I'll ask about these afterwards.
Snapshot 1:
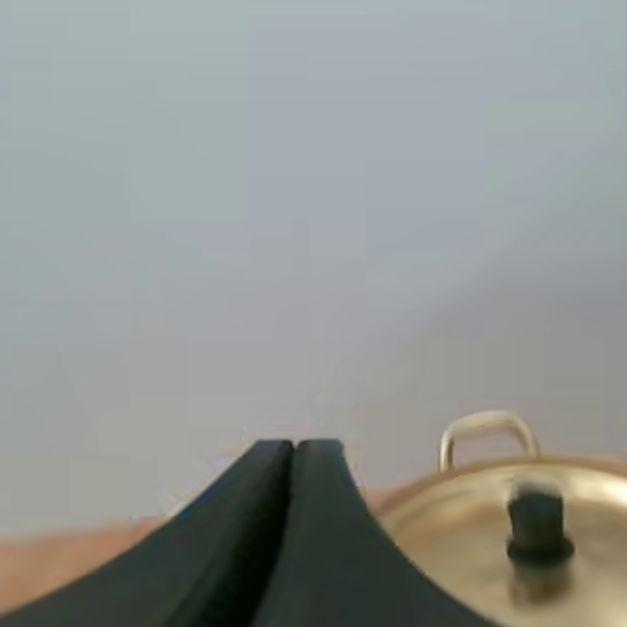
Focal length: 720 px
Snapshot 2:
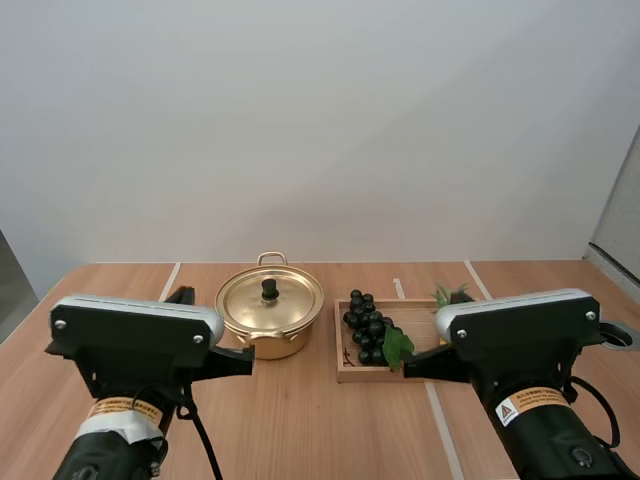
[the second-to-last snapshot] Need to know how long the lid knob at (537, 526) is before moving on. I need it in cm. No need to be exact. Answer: 3
